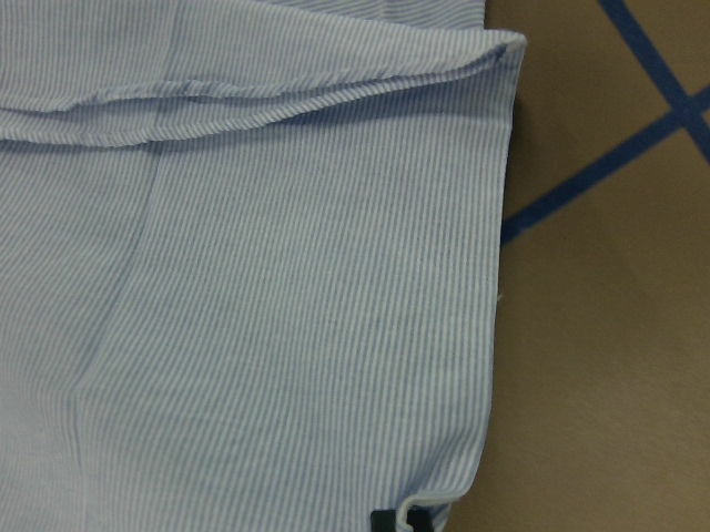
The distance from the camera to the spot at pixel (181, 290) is 23.5 cm.
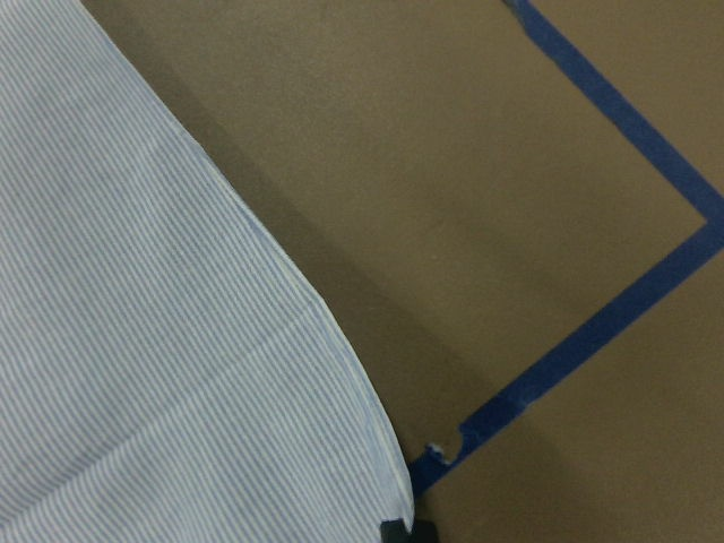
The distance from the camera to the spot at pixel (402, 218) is 19.8 cm.
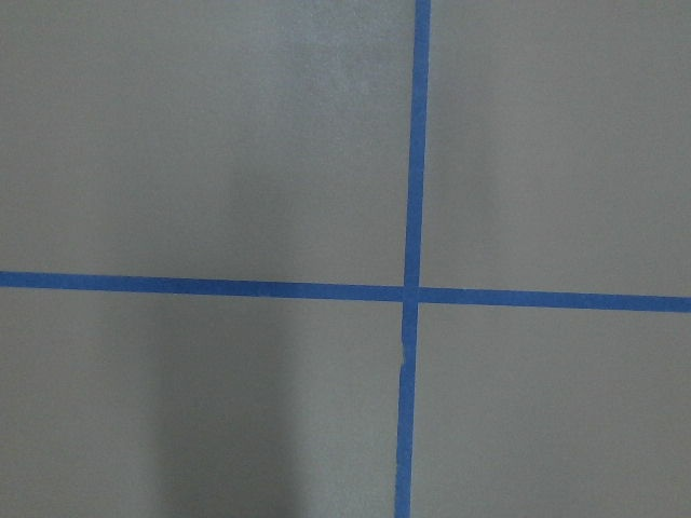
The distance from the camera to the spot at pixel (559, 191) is 32.4 cm.
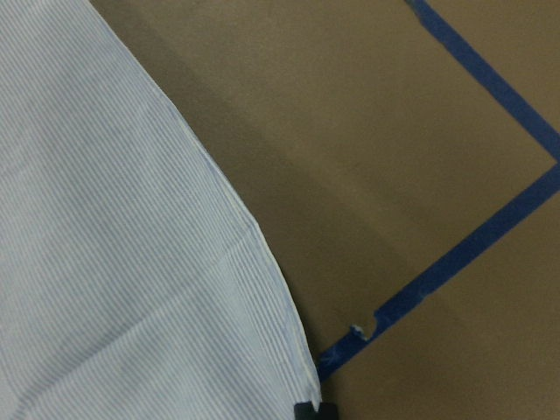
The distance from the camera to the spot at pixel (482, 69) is 20.5 cm.
